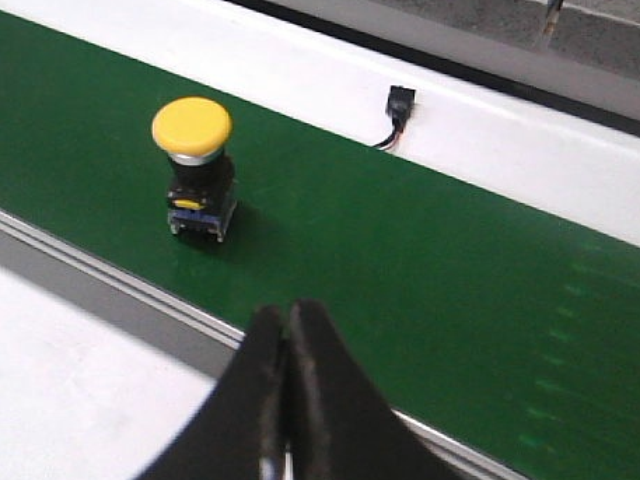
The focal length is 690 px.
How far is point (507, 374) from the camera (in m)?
0.32
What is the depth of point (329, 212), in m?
0.39
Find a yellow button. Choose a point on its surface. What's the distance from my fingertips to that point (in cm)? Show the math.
Where the fingertips would meet: pixel (303, 359), depth ≈ 11.7 cm
Yellow button: pixel (192, 126), depth ≈ 32.2 cm
Ahead = object depth - fingertip depth = 32.2 - 11.7 = 20.5 cm
Right of the fingertips ≈ -4.7 cm
Down from the fingertips ≈ -5.2 cm
Total distance = sqrt(ahead^2 + right^2 + down^2) = sqrt(20.5^2 + (-4.7)^2 + (-5.2)^2) = 21.7 cm
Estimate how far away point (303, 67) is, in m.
0.58
